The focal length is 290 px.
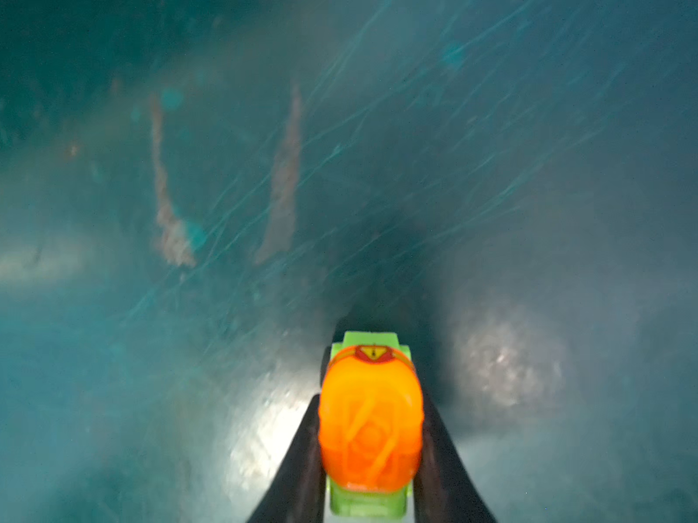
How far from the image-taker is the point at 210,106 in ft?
0.33

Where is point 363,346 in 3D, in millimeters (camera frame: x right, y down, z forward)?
(4, 21, 79)

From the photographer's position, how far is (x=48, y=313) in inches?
4.86

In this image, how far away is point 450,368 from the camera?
10.0cm

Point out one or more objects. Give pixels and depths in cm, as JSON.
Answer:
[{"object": "orange-and-green vehicle", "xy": [370, 426], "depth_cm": 7.0}]

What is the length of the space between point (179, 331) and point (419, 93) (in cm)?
11.8

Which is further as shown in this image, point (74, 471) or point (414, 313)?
point (74, 471)

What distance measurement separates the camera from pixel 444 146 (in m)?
0.09

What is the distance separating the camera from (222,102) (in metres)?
0.10

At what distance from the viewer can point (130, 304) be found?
0.12 m

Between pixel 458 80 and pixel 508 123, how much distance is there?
2.0 centimetres

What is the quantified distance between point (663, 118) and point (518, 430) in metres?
0.10

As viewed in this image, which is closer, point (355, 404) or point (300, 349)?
point (355, 404)

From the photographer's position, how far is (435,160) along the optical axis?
93 mm

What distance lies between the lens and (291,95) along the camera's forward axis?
97 mm

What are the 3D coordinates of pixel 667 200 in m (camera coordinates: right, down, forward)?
(0.096, -0.017, 0.084)
